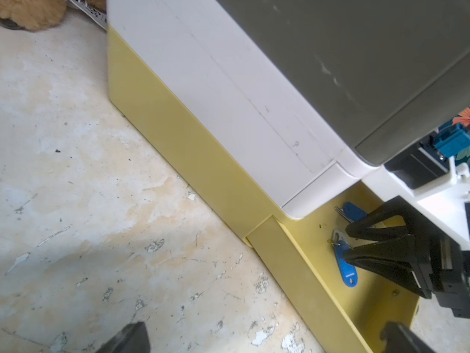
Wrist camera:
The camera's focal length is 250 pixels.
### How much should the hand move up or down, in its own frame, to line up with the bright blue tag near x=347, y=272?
Down: 10.6 cm

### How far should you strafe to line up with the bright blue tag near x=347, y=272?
Right: 8.5 cm

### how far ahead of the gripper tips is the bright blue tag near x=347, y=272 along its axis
14.4 cm

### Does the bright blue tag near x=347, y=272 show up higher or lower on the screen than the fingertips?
Higher

